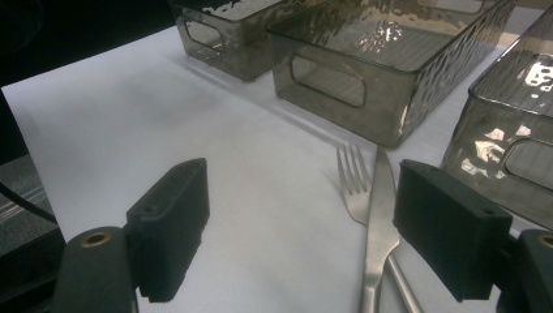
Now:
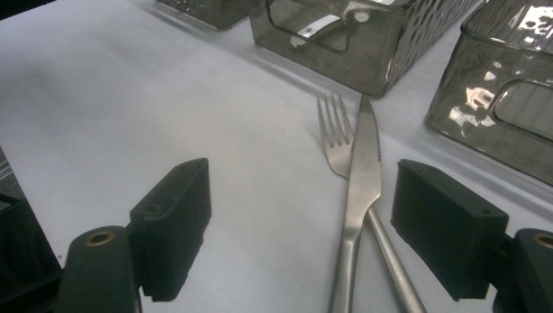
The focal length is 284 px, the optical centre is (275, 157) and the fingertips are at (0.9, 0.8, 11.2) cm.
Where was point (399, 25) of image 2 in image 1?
[412, 87]
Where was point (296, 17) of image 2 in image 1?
[314, 73]
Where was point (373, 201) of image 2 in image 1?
[393, 248]
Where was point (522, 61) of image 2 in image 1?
[526, 122]
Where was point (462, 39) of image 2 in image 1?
[470, 101]
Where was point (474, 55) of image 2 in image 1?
[482, 115]
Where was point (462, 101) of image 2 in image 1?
[473, 153]
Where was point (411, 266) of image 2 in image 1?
out of view
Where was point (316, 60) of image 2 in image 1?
[333, 113]
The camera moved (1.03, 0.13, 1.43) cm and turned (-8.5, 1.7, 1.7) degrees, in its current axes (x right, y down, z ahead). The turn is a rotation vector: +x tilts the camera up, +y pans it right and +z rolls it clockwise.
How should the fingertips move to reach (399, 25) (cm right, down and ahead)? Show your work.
Same point in image 1: (412, 87)
Lens distortion: small
With the camera's turn undone = (412, 87) rotated by (8.5, -1.7, -1.7) degrees = (405, 37)
Parallax in y = 37 − 25 = 12 px
Pixels from centre = 37 − 157 = -120 px
Depth = (focal length × move down − pixels from centre × move ahead) ÷ parallax = (284 × 0.13 − (-120) × 1.43) ÷ 12 = (36.92 − (-171.6)) ÷ 12 = 208.52 ÷ 12 = 17.4 cm
Right of the camera ≈ 7.7 cm
Down from the camera ≈ -8.2 cm
Offset = (right, down, depth) − fingertips = (7.7, -8.2, 17.4) − (0.9, 0.8, 11.2) = (6.8, -9.0, 6.2) cm
Between the fingers? no
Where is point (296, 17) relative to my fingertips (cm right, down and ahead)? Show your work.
Same point in image 1: (314, 73)
Lens distortion: small
With the camera's turn undone = (314, 73) rotated by (8.5, -1.7, -1.7) degrees = (304, 24)
Parallax in x = 304 − 296 = 8 px, too small to triangulate
Depth by eye ≈ 27.1 cm
Right of the camera = (x − centre x) × depth ÷ focal length = (296 − 275) × 27.1 ÷ 284 = 2.0 cm
Down from the camera = (y − centre y) × depth ÷ focal length = (17 − 157) × 27.1 ÷ 284 = -13.4 cm
Offset = (right, down, depth) − fingertips = (2.0, -13.4, 27.1) − (0.9, 0.8, 11.2) = (1.1, -14.2, 15.9) cm
Between the fingers? no
